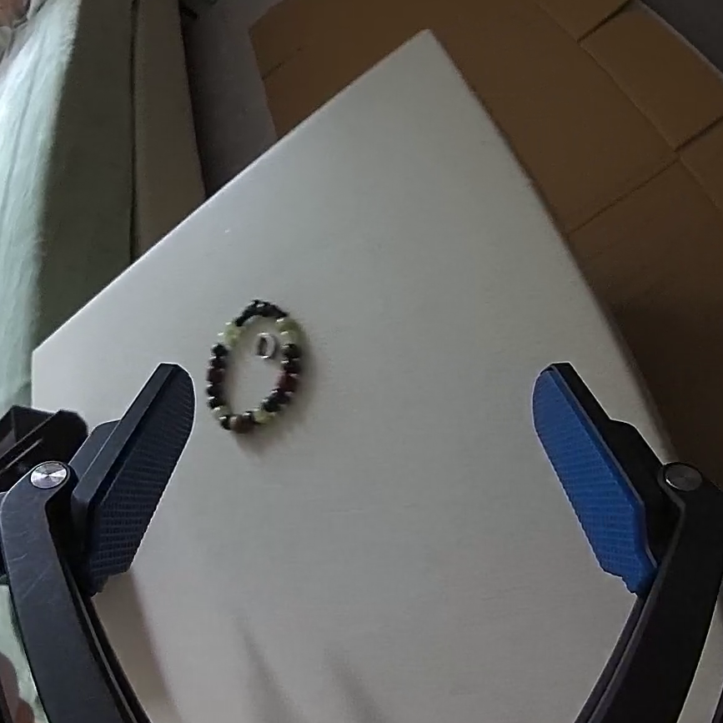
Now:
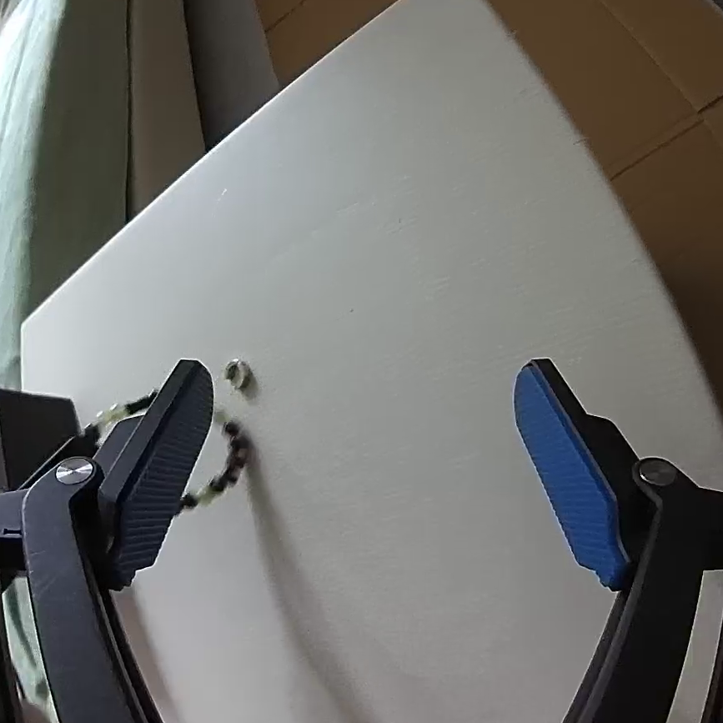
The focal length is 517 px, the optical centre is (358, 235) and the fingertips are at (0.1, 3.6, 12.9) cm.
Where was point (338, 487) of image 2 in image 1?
[327, 487]
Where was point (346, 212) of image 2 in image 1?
[338, 246]
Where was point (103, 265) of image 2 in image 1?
[111, 299]
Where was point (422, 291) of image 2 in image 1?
[401, 316]
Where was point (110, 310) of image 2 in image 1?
[118, 341]
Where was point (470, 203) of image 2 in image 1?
[443, 239]
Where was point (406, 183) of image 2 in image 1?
[388, 222]
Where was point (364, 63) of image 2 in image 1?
[349, 120]
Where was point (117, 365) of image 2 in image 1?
[128, 386]
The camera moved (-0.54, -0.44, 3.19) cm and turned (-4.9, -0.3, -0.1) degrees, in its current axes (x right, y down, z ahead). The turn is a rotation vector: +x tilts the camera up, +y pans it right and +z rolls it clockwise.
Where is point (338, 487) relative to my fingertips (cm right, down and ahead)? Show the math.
Same point in image 1: (327, 487)
Lens distortion: noticeable, but triangulation still works here
Without the rotation = (327, 487) rotated by (4.9, 0.3, 0.1) degrees = (330, 434)
Parallax in y = 434 − 487 = -53 px
Pixels from centre = 434 − 235 = 199 px
Depth = (focal length × move down − pixels from centre × move ahead) ÷ parallax = (517 × (-0.44) − 199 × 3.19) ÷ (-53) = (-227.48 − 634.81) ÷ (-53) = -862.29 ÷ (-53) = 16.3 cm
Right of the camera ≈ -0.7 cm
Down from the camera ≈ 8.7 cm
Offset = (right, down, depth) − fingertips = (-0.7, 8.7, 16.3) − (0.1, 3.6, 12.9) = (-0.8, 5.1, 3.4) cm
Would the fingertips close on that exact spot? no
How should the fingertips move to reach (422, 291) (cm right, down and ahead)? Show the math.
Same point in image 1: (401, 316)
Lens distortion: small
Without the rotation = (401, 316) rotated by (4.9, 0.3, 0.1) degrees = (403, 271)
Parallax in y = 271 − 291 = -20 px
Pixels from centre = 271 − 235 = 36 px
Depth = (focal length × move down − pixels from centre × move ahead) ÷ parallax = (517 × (-0.44) − 36 × 3.19) ÷ (-20) = (-227.48 − 114.84) ÷ (-20) = -342.32 ÷ (-20) = 17.1 cm
Right of the camera = (x − centre x) × depth ÷ focal length = (422 − 358) × 17.1 ÷ 517 = 2.1 cm
Down from the camera = (y − centre y) × depth ÷ focal length = (291 − 235) × 17.1 ÷ 517 = 1.9 cm
Offset = (right, down, depth) − fingertips = (2.1, 1.9, 17.1) − (0.1, 3.6, 12.9) = (2.0, -1.7, 4.2) cm
Would the fingertips close on that exact spot? no
